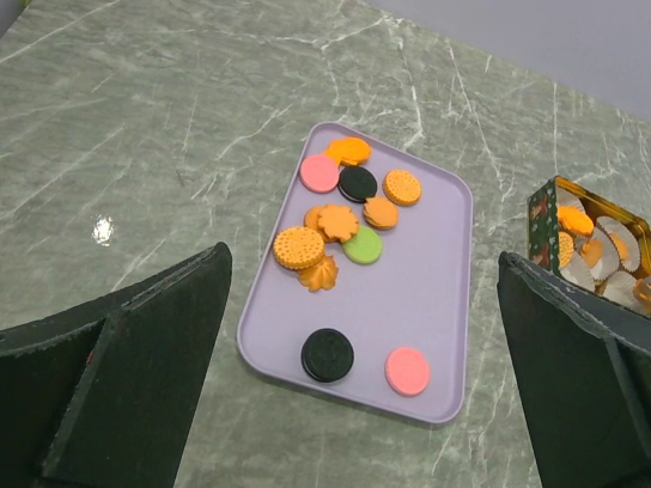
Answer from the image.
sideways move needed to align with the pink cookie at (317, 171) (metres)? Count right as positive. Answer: -0.068
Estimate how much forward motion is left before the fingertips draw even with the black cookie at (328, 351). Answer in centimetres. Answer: 7.9
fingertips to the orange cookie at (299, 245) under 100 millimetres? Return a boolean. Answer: False
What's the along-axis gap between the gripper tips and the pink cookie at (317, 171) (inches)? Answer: 10.8
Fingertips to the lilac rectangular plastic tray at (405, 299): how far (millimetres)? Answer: 347
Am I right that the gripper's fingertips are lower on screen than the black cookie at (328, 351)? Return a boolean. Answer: False
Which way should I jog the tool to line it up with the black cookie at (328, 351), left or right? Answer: left
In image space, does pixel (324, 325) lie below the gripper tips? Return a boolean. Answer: True
